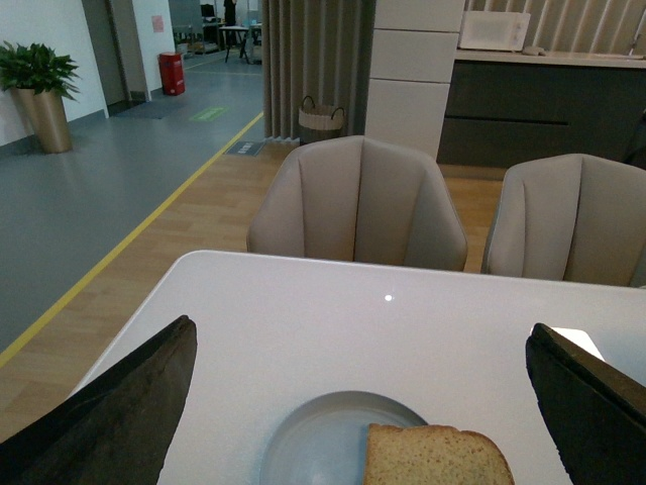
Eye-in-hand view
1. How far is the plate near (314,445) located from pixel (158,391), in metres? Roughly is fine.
Best guess: 0.41 metres.
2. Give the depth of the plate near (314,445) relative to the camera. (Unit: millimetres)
That's 443 millimetres.
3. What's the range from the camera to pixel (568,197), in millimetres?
Roughly 873 millimetres from the viewpoint.
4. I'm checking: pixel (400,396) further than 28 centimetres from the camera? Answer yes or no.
yes
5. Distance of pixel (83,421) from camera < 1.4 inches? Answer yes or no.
no
